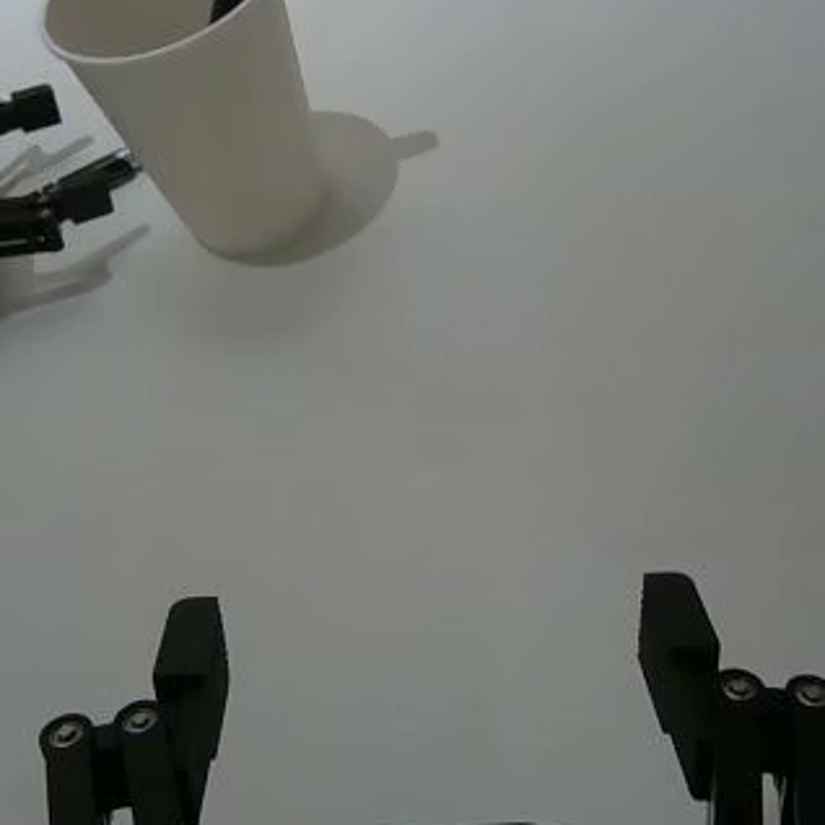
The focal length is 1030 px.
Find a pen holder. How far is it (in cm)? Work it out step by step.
Location: (203, 99)
Endpoints: (127, 145), (288, 21)
Size in pixels = sqrt((288 - 127)^2 + (145 - 21)^2) = 203 px
Real size ≈ 7.3 cm
Distance from the camera = focal length * real size / size in pixels = 1030 * 7.3 / 203 = 37.0 cm
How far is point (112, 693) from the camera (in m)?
0.323
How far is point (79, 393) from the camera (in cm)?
40.5
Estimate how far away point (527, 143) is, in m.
0.445
